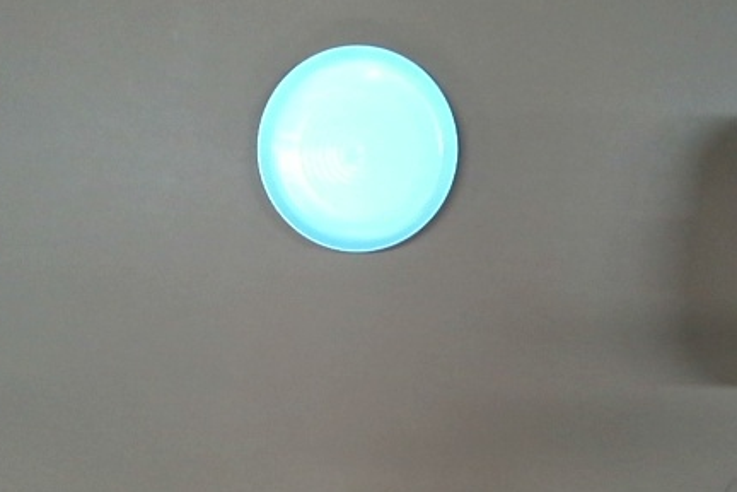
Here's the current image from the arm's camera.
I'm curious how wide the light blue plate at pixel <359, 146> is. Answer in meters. Approximately 0.185 m.
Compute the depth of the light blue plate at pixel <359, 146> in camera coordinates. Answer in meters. Approximately 0.619 m.
